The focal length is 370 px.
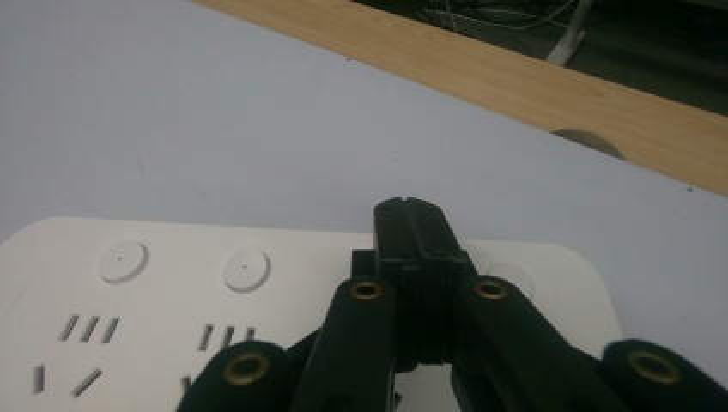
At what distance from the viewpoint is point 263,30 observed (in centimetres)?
27.0

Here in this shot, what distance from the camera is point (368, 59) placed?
279 millimetres

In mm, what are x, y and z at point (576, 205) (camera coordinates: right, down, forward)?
(100, 0, 175)

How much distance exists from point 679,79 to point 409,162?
1649 millimetres

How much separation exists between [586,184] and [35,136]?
0.972 ft

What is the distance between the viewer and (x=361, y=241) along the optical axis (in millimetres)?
128

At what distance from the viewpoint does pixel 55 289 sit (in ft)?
0.390

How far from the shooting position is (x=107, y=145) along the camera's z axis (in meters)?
0.203

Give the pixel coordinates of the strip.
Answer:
[172,284]

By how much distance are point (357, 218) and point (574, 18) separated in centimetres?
152.0

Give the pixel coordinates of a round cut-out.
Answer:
(582, 143)

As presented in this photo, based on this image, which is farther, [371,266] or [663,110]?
[663,110]

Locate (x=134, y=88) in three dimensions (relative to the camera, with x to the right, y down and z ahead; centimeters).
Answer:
(-14.3, -7.3, 23.2)

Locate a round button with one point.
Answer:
[517, 277]

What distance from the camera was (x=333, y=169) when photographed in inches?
7.49

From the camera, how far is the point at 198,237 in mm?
130

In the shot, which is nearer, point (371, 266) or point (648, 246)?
point (371, 266)

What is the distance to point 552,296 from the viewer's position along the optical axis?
115 millimetres

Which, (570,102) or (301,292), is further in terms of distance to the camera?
(570,102)

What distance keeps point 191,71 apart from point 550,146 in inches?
8.76
